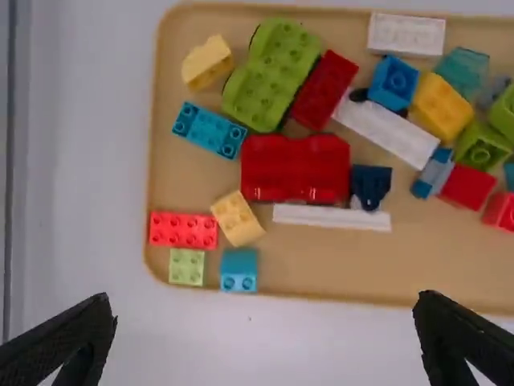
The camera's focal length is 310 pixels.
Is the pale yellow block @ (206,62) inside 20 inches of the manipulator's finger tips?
Yes
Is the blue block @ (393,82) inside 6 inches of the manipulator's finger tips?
No
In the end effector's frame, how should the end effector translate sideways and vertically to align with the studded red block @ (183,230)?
Left by 3.0 inches; down by 3.4 inches
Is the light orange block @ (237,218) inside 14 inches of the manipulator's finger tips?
Yes
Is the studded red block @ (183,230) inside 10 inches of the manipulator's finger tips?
Yes
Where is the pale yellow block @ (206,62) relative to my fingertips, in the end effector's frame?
Left by 2.0 inches; up by 2.3 inches; forward by 8.8 inches
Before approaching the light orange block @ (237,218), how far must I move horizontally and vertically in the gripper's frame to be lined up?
Left by 1.0 inches; down by 2.8 inches
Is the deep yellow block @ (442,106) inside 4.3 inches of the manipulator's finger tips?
No
